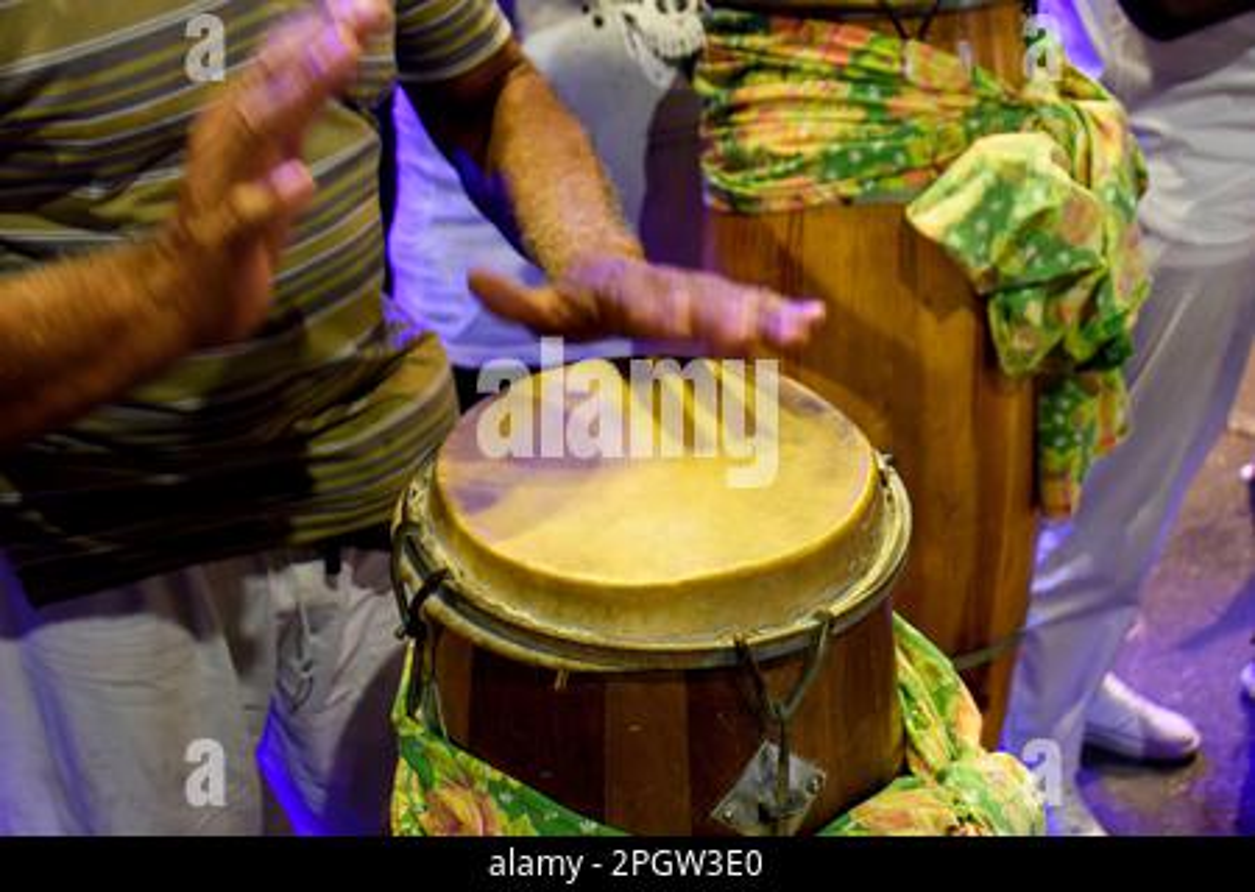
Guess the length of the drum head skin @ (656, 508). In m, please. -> 0.29
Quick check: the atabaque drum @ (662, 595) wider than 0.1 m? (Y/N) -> Y
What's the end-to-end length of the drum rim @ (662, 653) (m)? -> 0.26
